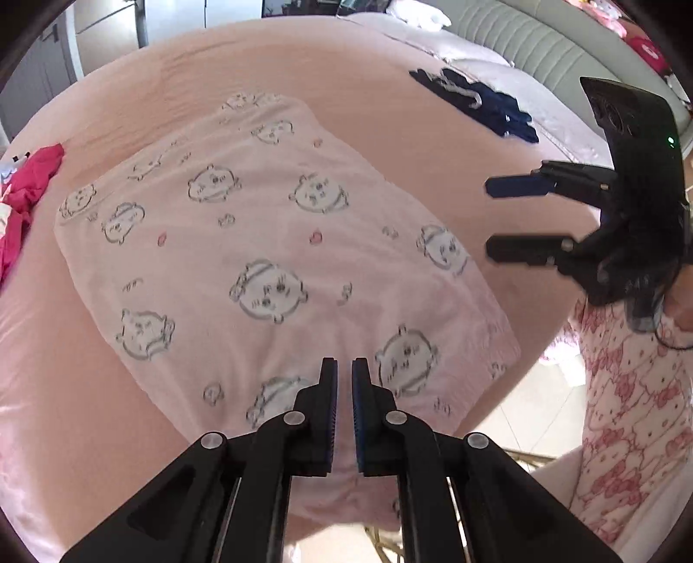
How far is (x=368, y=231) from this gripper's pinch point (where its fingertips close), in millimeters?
69

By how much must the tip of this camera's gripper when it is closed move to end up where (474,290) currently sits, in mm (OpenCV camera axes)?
(70, -37, 1)

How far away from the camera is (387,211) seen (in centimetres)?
14.3

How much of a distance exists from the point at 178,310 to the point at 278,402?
0.06m

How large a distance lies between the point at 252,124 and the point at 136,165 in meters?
0.10

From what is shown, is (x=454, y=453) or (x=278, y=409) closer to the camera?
(x=454, y=453)

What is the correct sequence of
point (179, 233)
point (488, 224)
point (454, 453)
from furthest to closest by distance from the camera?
point (488, 224) > point (179, 233) > point (454, 453)

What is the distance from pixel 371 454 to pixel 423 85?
36.9 centimetres

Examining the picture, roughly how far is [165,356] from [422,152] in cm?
20.6

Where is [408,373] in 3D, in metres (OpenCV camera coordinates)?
(0.028, 0.034, 0.110)

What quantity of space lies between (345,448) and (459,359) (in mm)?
66

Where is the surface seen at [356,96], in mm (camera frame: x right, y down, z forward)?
(12, -186, 199)

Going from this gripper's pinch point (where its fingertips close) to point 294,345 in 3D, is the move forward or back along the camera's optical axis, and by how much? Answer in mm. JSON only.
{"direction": "back", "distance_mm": 23}

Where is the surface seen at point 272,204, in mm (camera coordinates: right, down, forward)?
(-39, -49, 135)

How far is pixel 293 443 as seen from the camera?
0.07m

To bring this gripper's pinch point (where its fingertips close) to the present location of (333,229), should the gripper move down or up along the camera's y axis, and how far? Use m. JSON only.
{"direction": "up", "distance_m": 0.068}

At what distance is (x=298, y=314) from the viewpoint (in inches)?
4.41

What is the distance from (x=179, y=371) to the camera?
93 mm

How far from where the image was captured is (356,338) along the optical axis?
11.2 cm

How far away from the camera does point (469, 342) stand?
0.390ft

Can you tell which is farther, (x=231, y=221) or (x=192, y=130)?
(x=192, y=130)

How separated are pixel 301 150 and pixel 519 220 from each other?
166mm

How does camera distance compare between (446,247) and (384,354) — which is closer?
(384,354)

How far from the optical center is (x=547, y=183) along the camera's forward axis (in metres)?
0.12

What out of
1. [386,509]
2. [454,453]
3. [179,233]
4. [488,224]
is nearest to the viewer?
[454,453]

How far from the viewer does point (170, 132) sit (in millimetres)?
155

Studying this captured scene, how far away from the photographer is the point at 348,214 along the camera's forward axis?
137 mm
